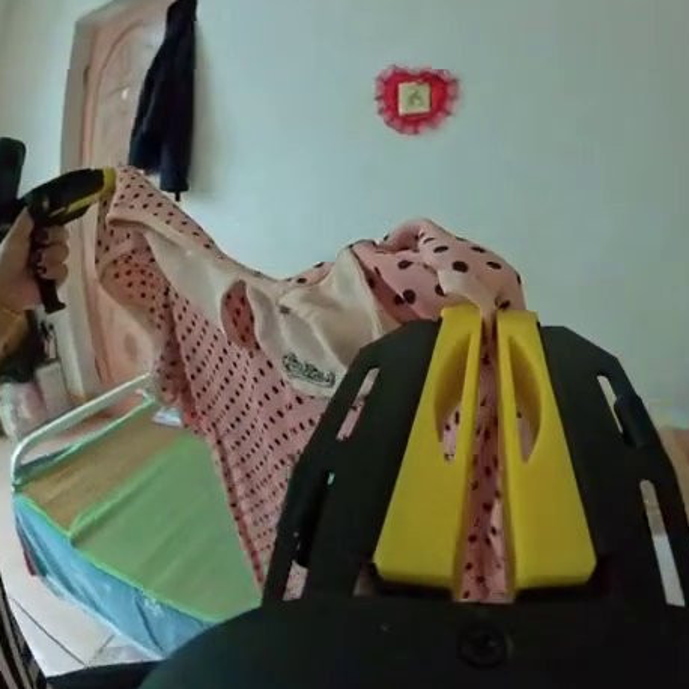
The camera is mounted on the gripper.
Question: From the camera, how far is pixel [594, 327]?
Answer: about 4.8 feet

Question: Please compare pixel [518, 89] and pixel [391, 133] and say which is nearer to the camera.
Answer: pixel [518, 89]

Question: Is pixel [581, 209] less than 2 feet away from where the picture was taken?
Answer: no

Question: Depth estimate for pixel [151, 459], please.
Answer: about 5.2 feet

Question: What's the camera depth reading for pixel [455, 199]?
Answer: about 5.2 feet

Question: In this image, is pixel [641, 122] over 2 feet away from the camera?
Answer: yes

